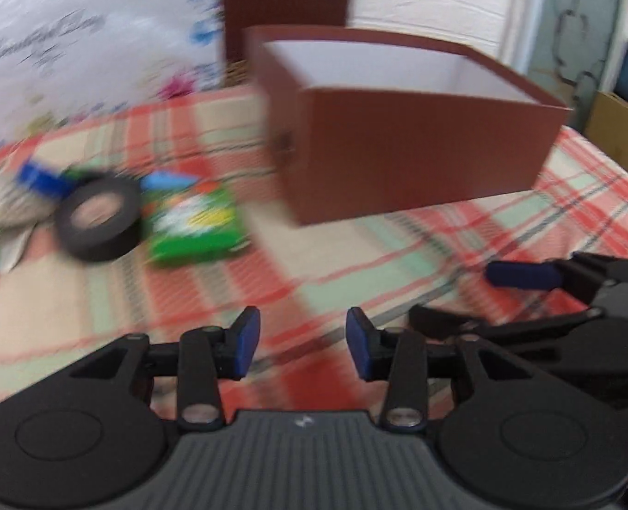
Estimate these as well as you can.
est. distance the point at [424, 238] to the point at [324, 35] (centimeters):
22.5
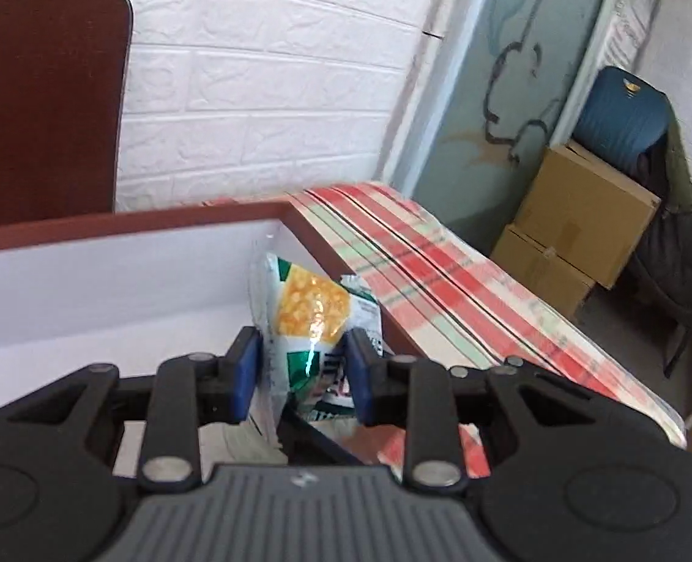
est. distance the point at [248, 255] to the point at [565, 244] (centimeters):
115.7
